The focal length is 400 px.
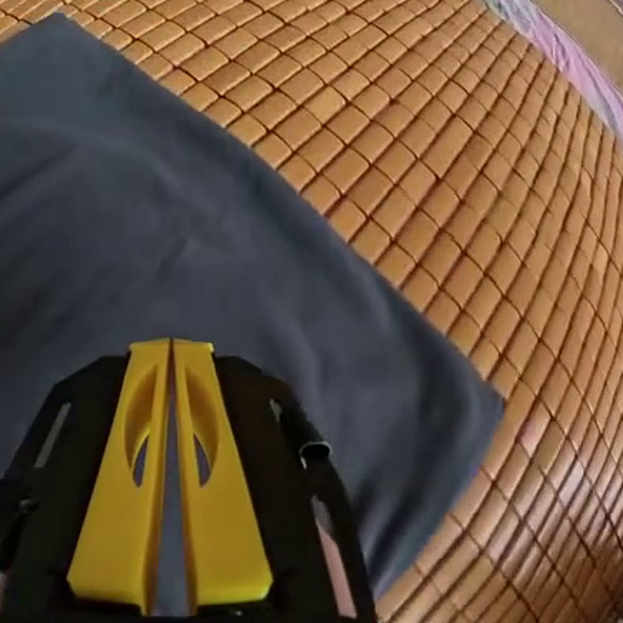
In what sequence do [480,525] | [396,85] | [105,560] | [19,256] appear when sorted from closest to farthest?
[105,560], [19,256], [480,525], [396,85]

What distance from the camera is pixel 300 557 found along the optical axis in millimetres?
62

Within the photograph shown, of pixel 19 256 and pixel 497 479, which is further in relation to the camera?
pixel 497 479

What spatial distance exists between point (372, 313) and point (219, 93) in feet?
0.680

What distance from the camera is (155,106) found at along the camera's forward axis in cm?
27.1

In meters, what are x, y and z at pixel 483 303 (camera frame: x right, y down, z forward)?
(0.141, -0.008, 0.325)

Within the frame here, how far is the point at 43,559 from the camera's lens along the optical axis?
0.046 m

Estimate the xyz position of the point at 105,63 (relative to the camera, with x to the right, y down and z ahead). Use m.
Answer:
(-0.152, -0.213, 0.269)

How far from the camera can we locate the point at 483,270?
0.334 m

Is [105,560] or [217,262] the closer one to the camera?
[105,560]

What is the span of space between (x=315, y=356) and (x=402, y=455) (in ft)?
0.290

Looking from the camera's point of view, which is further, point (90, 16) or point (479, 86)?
point (479, 86)

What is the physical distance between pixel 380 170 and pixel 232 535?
313 millimetres

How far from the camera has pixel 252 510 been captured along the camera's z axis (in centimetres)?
6.8

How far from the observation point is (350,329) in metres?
0.275

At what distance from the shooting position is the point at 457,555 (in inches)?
10.28

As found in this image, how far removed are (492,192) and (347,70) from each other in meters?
0.167

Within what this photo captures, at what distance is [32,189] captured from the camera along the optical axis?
22.3cm

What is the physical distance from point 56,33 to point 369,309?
0.355 m

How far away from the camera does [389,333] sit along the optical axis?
28.4 cm

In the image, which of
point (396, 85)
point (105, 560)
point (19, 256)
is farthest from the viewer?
point (396, 85)

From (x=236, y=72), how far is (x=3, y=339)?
0.280 meters

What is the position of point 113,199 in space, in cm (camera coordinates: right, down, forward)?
(-12.8, -7.9, 24.1)
